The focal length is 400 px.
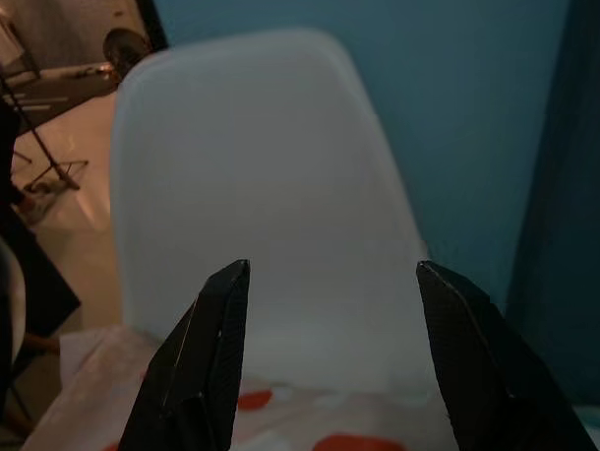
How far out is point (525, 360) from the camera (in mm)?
73

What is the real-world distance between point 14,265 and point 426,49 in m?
0.841

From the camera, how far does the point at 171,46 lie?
0.472 meters

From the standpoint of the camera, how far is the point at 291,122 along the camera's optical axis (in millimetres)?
417

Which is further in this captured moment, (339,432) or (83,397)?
(83,397)

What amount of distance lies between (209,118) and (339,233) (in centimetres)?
19.3

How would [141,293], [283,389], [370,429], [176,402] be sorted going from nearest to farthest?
1. [176,402]
2. [370,429]
3. [283,389]
4. [141,293]

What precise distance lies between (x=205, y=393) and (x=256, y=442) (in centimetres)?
31.5

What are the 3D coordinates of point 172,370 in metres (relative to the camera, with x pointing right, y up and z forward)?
(-0.024, -0.027, 0.074)

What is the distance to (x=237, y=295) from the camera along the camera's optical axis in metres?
0.096

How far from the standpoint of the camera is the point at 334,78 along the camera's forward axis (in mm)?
394

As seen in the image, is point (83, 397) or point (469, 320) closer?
point (469, 320)

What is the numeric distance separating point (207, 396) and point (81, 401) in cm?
43.5

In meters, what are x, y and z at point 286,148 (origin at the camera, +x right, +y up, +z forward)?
(-0.014, 0.083, 0.428)

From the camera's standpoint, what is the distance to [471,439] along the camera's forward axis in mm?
79

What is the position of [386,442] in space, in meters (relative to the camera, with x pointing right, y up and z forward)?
(0.071, -0.179, 0.329)

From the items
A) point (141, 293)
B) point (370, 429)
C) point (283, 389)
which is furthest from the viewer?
point (141, 293)

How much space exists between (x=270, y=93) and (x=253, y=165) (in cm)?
8.1

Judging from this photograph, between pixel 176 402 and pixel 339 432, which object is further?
pixel 339 432

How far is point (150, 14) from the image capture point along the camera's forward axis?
0.457m

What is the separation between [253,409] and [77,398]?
0.195 m

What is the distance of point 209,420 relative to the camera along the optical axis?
0.236 feet

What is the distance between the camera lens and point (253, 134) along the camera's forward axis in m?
0.431
